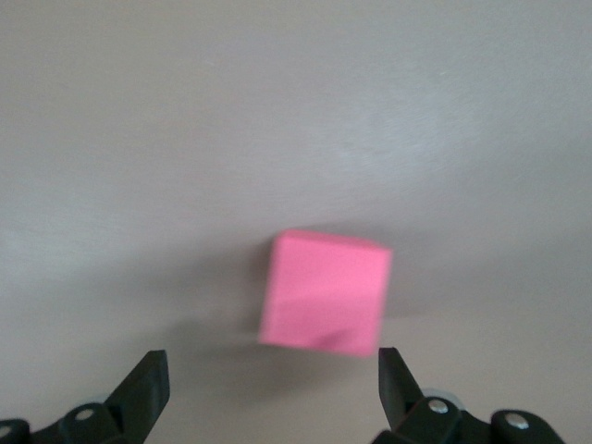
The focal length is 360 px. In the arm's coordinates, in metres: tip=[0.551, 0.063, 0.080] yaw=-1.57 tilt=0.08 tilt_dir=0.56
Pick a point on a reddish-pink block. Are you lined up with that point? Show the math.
Reddish-pink block: pixel (326, 293)
Where the gripper would land: (279, 333)
Offset right in the image: about 0.025 m
Offset up in the image: about 0.022 m
Image right, in the arm's axes = (cos(yaw), sin(yaw)) = (cos(-1.57), sin(-1.57)) = (0.001, -1.000)
Image up, in the arm's axes = (-sin(yaw), cos(yaw)) = (1.000, 0.001)
Move = offset right * image right + offset up * image up = 0.025 * (0.001, -1.000) + 0.022 * (1.000, 0.001) = (0.022, -0.025) m
Target = tip + move = (0.551, 0.063) + (0.022, -0.025) = (0.573, 0.038) m
Distance to move = sqrt(0.022^2 + (-0.025)^2) = 0.033 m
Lined up (within 0.02 m)? 0.033 >= 0.02, so no
